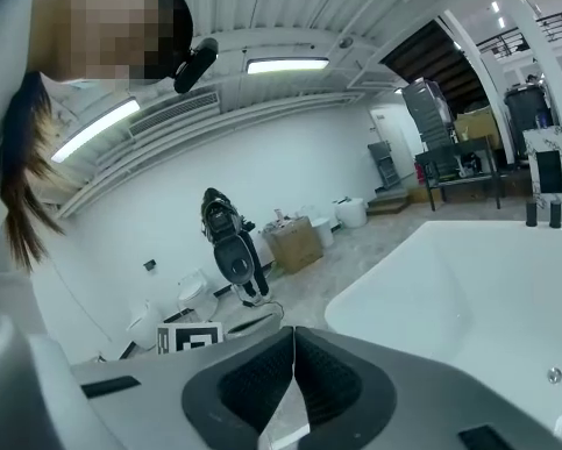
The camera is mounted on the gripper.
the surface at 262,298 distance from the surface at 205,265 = 4.2 ft.
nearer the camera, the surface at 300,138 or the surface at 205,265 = The surface at 205,265.
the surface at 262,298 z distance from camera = 6.9 ft.
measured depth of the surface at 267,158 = 10.2 ft.
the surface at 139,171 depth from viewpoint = 8.0 ft.
